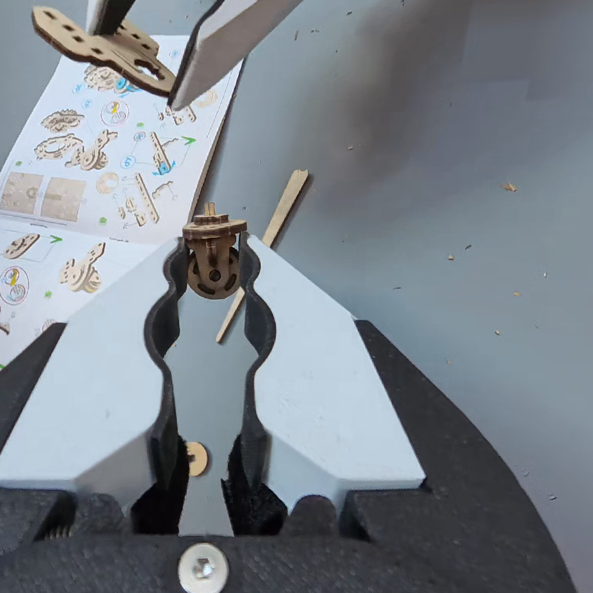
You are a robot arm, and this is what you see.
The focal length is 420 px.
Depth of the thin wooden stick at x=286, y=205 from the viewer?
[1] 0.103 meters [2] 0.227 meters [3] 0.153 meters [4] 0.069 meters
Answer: 2
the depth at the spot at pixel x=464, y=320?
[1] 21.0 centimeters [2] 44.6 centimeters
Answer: 1
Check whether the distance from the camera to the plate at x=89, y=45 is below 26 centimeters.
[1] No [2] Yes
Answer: 2
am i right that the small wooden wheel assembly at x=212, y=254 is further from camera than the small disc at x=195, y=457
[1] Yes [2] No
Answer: 2
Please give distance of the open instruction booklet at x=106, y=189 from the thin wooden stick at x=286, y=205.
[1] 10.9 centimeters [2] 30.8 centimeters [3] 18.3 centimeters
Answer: 1
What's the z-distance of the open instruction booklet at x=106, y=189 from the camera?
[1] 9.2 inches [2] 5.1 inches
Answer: 1
